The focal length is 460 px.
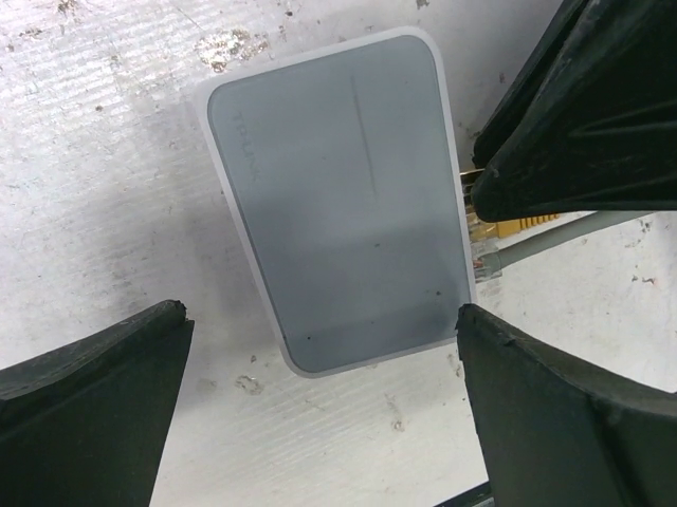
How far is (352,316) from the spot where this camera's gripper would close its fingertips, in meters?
0.012

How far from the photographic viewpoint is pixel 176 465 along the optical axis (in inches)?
7.27

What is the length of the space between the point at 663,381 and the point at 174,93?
0.909ft

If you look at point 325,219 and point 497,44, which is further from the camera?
point 497,44

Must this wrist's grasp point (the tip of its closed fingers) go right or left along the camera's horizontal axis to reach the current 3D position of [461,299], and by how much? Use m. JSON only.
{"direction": "right", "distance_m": 0.048}

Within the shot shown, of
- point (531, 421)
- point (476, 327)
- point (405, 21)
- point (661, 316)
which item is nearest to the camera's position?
point (531, 421)

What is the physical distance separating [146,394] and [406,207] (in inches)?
3.56

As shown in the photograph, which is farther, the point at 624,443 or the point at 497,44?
the point at 497,44

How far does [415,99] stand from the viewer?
13.1 centimetres

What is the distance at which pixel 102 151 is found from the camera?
5.65 inches

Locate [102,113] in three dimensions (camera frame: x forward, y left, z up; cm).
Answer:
(14.0, 7.3, 4.3)

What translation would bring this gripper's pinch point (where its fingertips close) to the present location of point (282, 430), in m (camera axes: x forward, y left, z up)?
(0.043, 0.018, -0.056)

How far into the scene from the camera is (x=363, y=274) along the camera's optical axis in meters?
0.148

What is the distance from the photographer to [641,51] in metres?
0.097

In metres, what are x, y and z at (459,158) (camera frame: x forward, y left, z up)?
(0.175, -0.046, 0.036)

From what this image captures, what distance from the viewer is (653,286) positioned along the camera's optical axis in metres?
0.222

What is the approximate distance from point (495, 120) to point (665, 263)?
0.137m

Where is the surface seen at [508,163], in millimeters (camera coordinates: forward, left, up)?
(126, -47, 25)

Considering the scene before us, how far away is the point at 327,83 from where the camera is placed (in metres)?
0.127

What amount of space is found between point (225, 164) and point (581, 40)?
0.313 ft

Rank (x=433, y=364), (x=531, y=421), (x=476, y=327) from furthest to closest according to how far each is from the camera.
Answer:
(x=433, y=364)
(x=476, y=327)
(x=531, y=421)

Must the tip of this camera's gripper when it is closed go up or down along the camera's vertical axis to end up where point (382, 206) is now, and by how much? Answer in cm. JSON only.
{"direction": "up", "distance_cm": 3.3}

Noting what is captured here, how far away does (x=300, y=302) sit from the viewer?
0.148 metres

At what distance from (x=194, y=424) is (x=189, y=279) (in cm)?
6.2

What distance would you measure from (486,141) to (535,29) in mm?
53

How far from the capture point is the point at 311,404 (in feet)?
0.630

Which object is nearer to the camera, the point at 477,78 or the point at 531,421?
the point at 531,421
